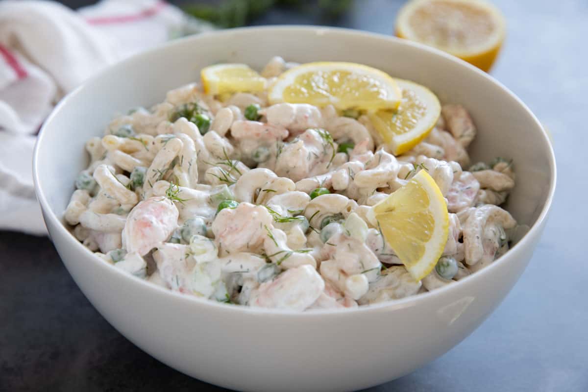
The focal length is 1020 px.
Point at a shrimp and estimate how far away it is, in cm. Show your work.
Location: (290, 289)
Endpoints: (249, 301), (324, 281)
Span in the image = sqrt((324 - 249)^2 + (301 - 281)^2) = 78 px
Actual span ≈ 2.9 cm
Depth = focal length * actual span / span in the image = 1020 * 2.9 / 78 = 37.9 cm
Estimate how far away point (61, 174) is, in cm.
45.8
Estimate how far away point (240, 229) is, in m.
0.395
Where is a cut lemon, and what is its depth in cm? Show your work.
Location: (337, 86)
Endpoints: (273, 84), (399, 90)
Span in the image = sqrt((399 - 273)^2 + (90 - 84)^2) = 126 px
Actual span ≈ 6.0 cm
Depth = focal length * actual span / span in the image = 1020 * 6.0 / 126 = 48.6 cm
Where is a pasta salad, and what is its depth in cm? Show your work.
Location: (286, 191)
Endpoints: (74, 191), (508, 191)
Span in the image = 508 - 74 = 434 px
Actual span ≈ 18.6 cm
Depth = focal length * actual span / span in the image = 1020 * 18.6 / 434 = 43.7 cm
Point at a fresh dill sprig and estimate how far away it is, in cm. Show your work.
Location: (287, 254)
Endpoints: (268, 258), (311, 249)
Span in the image = sqrt((311 - 268)^2 + (258 - 249)^2) = 44 px
Actual span ≈ 1.7 cm
Depth = focal length * actual span / span in the image = 1020 * 1.7 / 44 = 39.4 cm
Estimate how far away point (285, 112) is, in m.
0.464
